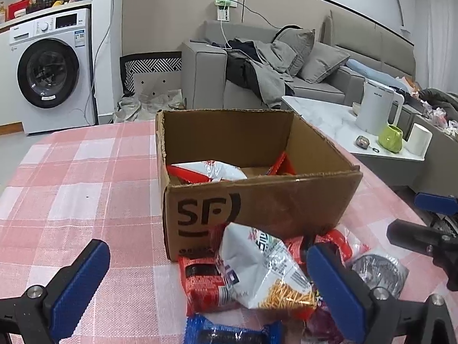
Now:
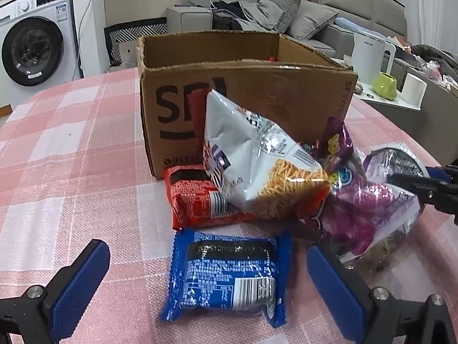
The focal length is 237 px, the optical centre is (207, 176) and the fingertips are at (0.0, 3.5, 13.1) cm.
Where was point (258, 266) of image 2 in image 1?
out of view
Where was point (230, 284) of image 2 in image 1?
out of view
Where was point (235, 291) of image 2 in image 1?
out of view
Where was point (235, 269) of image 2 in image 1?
out of view
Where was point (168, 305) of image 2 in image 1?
out of view
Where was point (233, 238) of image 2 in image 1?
[235, 329]
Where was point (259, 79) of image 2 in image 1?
[271, 191]
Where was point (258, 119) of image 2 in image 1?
[266, 240]
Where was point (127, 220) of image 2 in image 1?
[146, 299]
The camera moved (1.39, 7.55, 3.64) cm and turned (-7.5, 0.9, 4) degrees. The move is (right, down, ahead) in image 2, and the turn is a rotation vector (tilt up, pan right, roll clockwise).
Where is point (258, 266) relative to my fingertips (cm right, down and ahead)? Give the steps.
In image 1: out of view, so can't triangulate
Estimated depth ≈ 16.8 cm
Right of the camera ≈ 3.8 cm
Down from the camera ≈ 6.8 cm
Offset = (right, down, depth) - fingertips = (3.8, 6.8, 16.8) - (0.0, 3.5, 13.1) = (3.8, 3.3, 3.7) cm
Between the fingers? no
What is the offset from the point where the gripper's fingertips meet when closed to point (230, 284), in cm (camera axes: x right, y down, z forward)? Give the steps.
In image 1: out of view, so can't triangulate
Estimated depth ≈ 16.1 cm
Right of the camera ≈ 1.7 cm
Down from the camera ≈ 7.9 cm
Offset = (right, down, depth) - fingertips = (1.7, 7.9, 16.1) - (0.0, 3.5, 13.1) = (1.7, 4.4, 3.0) cm
Between the fingers? no
